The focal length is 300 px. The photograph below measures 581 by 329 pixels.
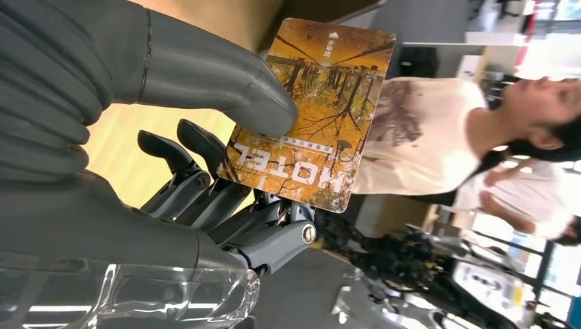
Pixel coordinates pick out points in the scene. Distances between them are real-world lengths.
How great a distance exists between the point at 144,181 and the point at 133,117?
83 millimetres

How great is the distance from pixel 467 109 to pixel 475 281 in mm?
1292

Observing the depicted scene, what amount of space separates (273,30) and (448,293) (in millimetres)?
1808

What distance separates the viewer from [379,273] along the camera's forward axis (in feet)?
6.370

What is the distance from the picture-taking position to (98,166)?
332 mm

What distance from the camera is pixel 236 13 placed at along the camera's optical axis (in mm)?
422

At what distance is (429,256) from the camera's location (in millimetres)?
1857

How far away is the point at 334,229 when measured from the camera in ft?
7.520

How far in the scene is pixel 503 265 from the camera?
69.31 inches

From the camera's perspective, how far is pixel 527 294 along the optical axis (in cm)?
153.4

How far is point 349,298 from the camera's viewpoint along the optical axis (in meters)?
3.450

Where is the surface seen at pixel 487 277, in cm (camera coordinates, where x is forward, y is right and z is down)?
(162.8, 110.1, 60.6)

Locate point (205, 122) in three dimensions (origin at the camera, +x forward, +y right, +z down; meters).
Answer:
(0.432, -0.123, -0.068)

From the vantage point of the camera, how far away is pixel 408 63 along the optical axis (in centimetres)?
329.4

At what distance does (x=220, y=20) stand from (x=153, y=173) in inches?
9.02

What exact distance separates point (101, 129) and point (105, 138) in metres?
0.011

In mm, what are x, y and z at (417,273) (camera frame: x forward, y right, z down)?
(1807, 786, 644)
